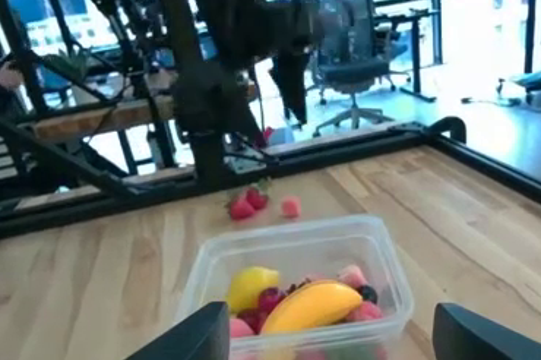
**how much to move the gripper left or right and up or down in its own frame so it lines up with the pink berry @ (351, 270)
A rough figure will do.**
right 1 inch and down 4 inches

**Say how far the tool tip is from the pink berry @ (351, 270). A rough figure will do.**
12 inches

